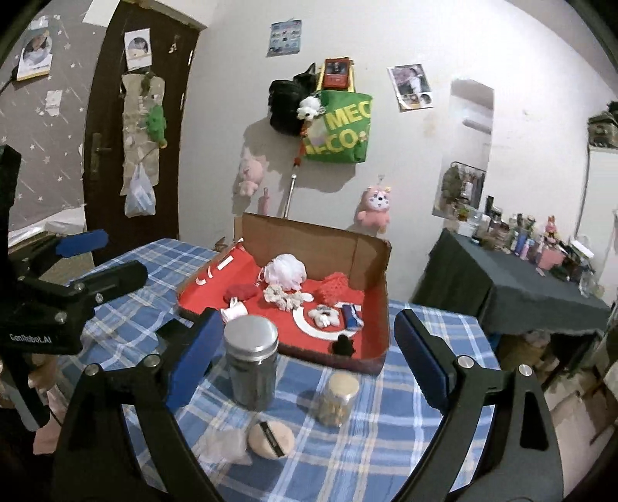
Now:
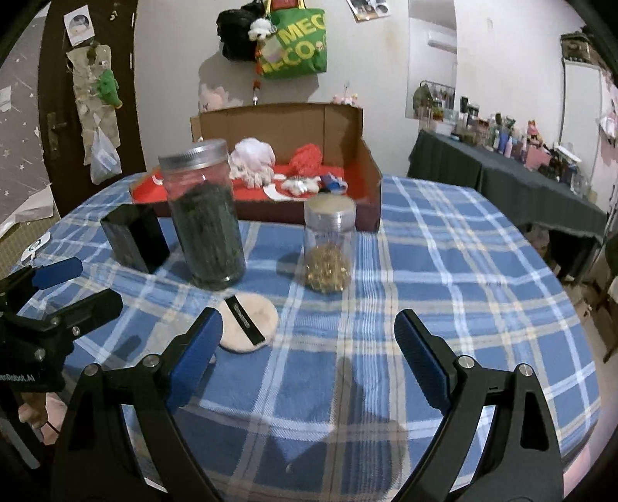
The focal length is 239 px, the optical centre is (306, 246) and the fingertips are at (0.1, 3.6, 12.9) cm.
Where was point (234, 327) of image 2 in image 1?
[264, 442]
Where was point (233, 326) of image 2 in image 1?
[264, 441]
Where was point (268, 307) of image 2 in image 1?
[288, 434]
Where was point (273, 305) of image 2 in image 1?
[291, 432]
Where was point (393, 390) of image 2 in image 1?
[356, 493]
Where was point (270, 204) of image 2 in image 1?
[298, 349]
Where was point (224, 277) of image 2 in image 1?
[258, 404]
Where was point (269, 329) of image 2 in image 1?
[288, 448]
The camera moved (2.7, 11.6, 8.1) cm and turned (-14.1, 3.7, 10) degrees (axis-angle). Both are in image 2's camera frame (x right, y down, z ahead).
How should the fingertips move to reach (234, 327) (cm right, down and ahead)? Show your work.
Match in image 1: (264, 442)
Lens distortion: too large to triangulate
Depth ≈ 16.2 cm
Right of the camera ≈ -5.3 cm
Down from the camera ≈ 6.0 cm
Offset = (right, down, depth) - fingertips = (-5.3, 6.0, 16.2) - (0.1, 3.6, 12.9) = (-5.4, 2.4, 3.3) cm
Between the fingers? no
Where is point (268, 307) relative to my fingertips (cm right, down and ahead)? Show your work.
Match in image 1: (288, 434)
Lens distortion: too large to triangulate
Depth ≈ 18.0 cm
Right of the camera ≈ -3.0 cm
Down from the camera ≈ 4.7 cm
Offset = (right, down, depth) - fingertips = (-3.0, 4.7, 18.0) - (0.1, 3.6, 12.9) = (-3.1, 1.1, 5.1) cm
Between the fingers? no
